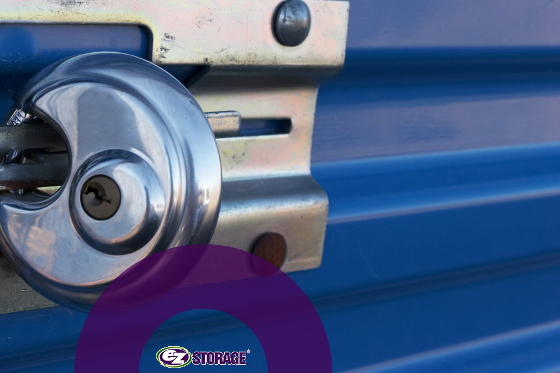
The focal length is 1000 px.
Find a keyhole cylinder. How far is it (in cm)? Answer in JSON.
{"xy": [100, 197], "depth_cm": 26.9}
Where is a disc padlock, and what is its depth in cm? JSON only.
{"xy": [110, 177], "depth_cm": 26.5}
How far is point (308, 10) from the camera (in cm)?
35.4
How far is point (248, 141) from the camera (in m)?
0.363
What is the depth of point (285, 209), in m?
0.366
